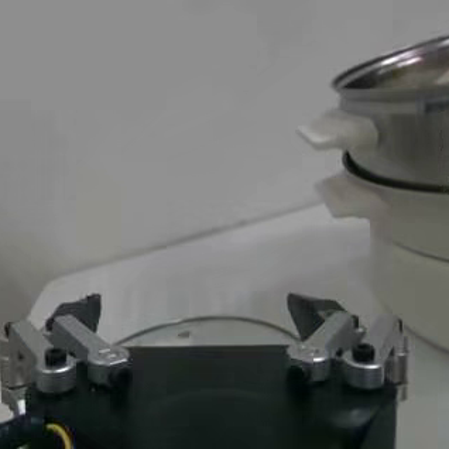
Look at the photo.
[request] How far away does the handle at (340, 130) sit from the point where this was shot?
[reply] 14.2 inches
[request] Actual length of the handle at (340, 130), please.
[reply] 2.6 inches
